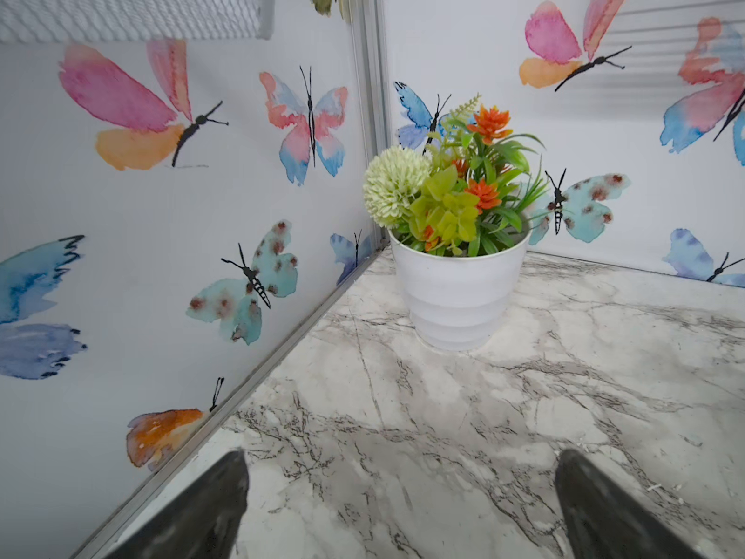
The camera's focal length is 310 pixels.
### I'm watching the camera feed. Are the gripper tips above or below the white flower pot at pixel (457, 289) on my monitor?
The gripper tips appear below the white flower pot at pixel (457, 289) in the picture.

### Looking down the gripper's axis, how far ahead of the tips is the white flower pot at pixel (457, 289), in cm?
About 16.4 cm, forward only.

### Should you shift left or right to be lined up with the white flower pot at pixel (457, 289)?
Right, I think.

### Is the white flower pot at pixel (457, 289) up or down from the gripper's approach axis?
You'd move down.

